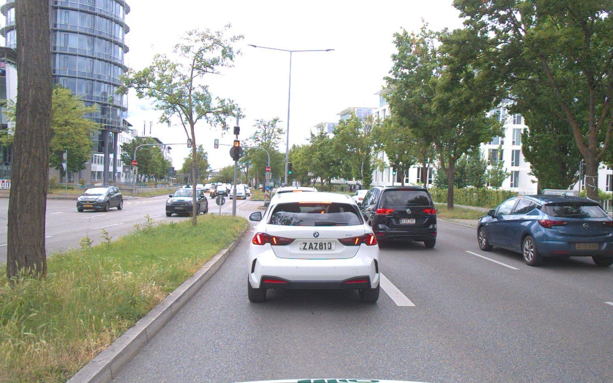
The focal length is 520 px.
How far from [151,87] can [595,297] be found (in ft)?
44.0

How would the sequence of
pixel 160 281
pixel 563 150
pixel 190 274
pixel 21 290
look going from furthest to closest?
pixel 563 150
pixel 190 274
pixel 160 281
pixel 21 290

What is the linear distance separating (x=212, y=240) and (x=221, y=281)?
3817 mm

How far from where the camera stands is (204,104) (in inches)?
566

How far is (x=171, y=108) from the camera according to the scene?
1519 centimetres

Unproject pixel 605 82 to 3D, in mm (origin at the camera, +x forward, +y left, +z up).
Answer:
(19261, -10969, 3766)

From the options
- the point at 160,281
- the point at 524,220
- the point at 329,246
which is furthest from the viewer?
the point at 524,220

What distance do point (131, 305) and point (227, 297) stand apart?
1.87 meters

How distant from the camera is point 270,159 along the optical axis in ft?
213

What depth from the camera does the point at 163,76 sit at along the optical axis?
16.0m

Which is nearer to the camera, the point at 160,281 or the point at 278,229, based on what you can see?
the point at 278,229

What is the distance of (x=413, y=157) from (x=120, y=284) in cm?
3814

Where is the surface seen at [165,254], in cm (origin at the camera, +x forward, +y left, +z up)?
(992, 281, -122)

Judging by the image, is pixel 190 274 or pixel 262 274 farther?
pixel 190 274

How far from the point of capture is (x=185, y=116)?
15504mm

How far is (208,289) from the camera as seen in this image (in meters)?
7.98

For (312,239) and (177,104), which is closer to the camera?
(312,239)

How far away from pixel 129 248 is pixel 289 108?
28.9 m

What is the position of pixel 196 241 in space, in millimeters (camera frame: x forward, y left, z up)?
(12323, 2757, -1215)

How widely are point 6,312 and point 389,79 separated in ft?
96.1

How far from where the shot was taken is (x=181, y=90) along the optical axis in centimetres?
1541

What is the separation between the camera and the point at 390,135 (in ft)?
129

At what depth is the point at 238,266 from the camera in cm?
1029
